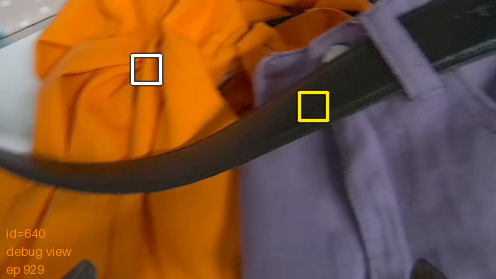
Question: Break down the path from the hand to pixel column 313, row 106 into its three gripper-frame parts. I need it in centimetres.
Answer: Shift 3.2 centimeters right, 1.3 centimeters up and 7.9 centimeters forward.

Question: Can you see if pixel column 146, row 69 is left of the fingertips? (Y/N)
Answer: Y.

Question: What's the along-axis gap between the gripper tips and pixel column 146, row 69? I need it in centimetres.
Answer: Still 20.0 centimeters.

